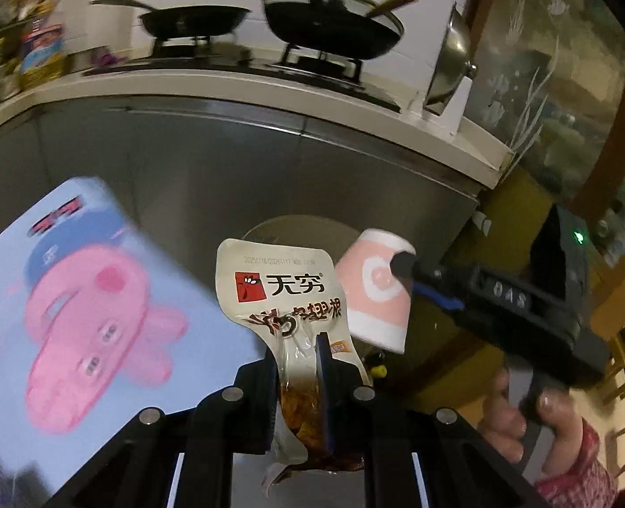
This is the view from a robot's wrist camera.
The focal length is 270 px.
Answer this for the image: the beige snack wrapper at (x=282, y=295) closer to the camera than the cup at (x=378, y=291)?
yep

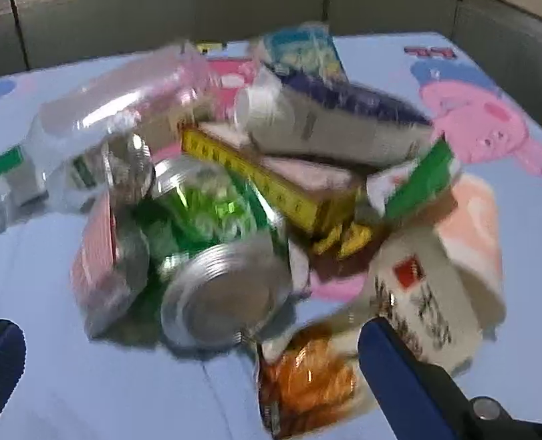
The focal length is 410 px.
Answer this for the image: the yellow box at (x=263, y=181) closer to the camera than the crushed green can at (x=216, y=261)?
nope

